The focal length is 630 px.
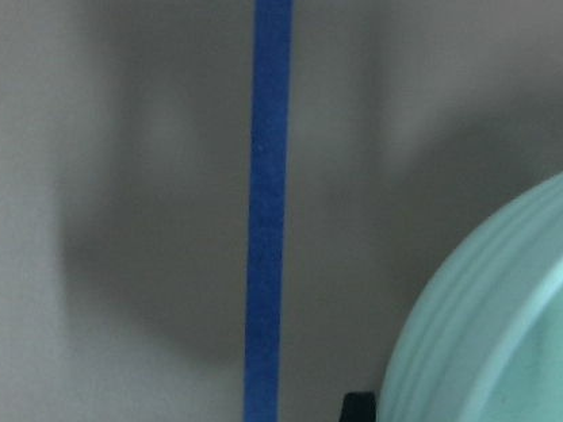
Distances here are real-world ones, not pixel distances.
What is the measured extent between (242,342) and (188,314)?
0.059 ft

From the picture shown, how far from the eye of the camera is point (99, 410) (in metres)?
0.188

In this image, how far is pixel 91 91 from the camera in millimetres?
175

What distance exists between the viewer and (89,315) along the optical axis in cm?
18.4

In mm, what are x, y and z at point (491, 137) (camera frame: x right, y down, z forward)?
(63, -22, 184)

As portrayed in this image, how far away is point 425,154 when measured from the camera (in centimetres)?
18.3

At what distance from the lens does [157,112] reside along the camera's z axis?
0.176 metres

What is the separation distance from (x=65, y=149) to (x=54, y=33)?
3.1cm

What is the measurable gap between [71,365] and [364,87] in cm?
11.6

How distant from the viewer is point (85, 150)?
177 millimetres

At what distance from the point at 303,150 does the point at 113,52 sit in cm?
5.8

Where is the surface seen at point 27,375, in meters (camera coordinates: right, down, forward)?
(-0.072, 0.047, 0.184)

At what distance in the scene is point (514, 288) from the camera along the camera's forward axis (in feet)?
0.361

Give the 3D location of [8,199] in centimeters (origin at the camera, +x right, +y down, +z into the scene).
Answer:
(-7.4, -0.3, 17.7)

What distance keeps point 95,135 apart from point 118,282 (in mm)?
42

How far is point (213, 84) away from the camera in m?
0.176

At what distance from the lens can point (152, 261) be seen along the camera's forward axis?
0.183m

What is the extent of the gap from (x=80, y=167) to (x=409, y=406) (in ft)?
0.360
